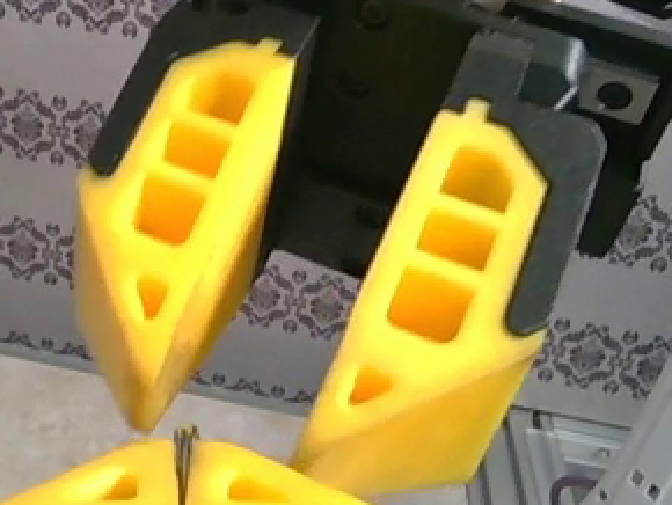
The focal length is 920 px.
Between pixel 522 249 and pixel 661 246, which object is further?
pixel 661 246

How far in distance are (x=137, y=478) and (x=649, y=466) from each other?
491 mm

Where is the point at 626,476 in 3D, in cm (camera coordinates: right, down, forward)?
(15.4, 11.9, 54.1)

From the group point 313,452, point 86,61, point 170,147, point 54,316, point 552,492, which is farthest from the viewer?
point 54,316

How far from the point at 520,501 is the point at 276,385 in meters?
0.25

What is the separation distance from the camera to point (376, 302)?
136mm

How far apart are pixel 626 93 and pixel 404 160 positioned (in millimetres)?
42

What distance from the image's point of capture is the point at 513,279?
141mm

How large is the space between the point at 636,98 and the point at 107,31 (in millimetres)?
644

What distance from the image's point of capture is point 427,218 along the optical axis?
0.471 feet

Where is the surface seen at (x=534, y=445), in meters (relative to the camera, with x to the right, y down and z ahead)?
(0.173, 0.171, 0.883)

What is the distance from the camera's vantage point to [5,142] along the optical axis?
0.81 meters

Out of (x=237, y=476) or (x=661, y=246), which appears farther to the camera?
(x=661, y=246)

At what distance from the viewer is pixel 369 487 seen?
0.452 feet

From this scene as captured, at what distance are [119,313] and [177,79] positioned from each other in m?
0.04

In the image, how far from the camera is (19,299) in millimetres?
892

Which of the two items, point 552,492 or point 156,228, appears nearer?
point 156,228

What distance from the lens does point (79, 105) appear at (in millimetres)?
785

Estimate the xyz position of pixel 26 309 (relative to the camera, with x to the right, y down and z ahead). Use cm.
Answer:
(-31.2, 5.9, 89.8)

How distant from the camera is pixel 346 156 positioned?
0.19 meters

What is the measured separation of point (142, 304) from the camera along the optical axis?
0.14 m

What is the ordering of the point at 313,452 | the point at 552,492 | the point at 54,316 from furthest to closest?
the point at 54,316
the point at 552,492
the point at 313,452

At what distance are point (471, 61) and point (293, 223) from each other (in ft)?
0.19
